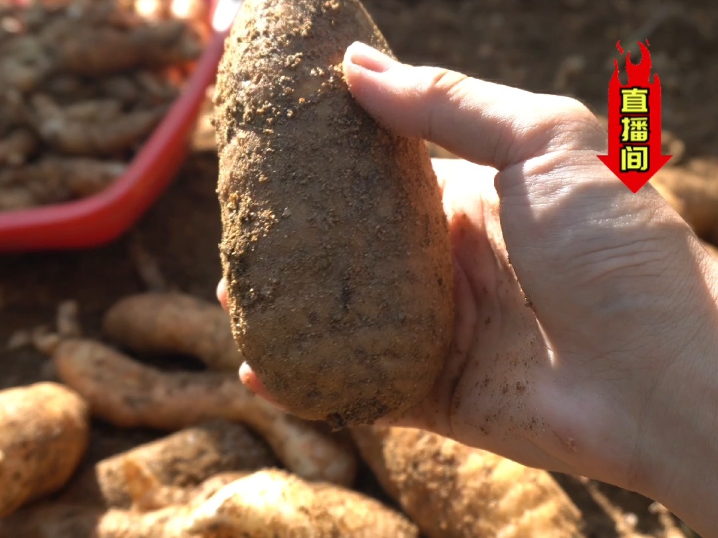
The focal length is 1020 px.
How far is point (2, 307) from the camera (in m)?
0.545
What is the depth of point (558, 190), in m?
0.316
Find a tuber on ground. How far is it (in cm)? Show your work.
Position in the image: (195, 406)
Opposite edges: (53, 357), (355, 459)
Span in pixels = sqrt((355 - 53)^2 + (459 - 357)^2) = 319 px
Physical span ≈ 15.0 cm
Distance = focal length * physical span / span in pixels = 1020 * 15.0 / 319 = 48.0 cm
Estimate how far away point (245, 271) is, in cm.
33.5
